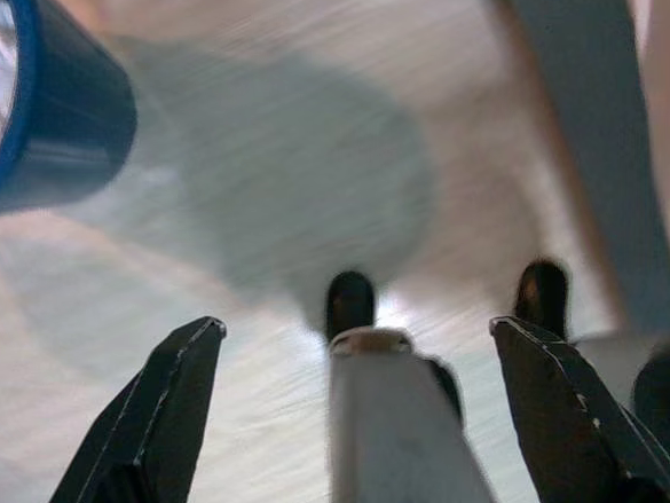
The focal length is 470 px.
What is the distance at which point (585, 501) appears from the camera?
0.075m

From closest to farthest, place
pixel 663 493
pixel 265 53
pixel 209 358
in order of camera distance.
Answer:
pixel 663 493 < pixel 209 358 < pixel 265 53

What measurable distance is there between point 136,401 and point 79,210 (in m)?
0.589

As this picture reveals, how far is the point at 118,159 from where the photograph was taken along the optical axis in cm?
55.9

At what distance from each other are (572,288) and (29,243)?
72.9 cm

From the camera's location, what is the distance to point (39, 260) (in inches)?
23.17

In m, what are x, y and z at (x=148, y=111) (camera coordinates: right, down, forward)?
(-0.232, -0.174, 0.574)

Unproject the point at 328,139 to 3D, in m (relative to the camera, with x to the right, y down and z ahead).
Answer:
(-0.009, -0.143, 0.595)

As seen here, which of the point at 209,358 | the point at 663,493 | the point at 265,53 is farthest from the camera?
the point at 265,53

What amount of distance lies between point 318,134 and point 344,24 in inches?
5.45

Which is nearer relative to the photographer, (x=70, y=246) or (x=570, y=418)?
(x=570, y=418)

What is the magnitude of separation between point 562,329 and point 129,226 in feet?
1.898

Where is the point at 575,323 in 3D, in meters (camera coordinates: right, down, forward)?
(0.342, 0.103, 0.670)

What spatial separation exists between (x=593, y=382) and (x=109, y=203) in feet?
1.991

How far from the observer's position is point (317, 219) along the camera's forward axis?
0.607 m

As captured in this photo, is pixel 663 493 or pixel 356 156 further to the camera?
pixel 356 156

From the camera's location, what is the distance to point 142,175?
582 mm

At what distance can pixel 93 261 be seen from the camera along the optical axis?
0.595 metres

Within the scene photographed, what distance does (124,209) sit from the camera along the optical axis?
0.586 metres

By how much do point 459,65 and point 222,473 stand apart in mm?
634

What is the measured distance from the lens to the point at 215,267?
0.612 metres

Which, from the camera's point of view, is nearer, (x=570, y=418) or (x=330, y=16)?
(x=570, y=418)

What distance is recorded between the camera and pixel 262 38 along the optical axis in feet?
1.885
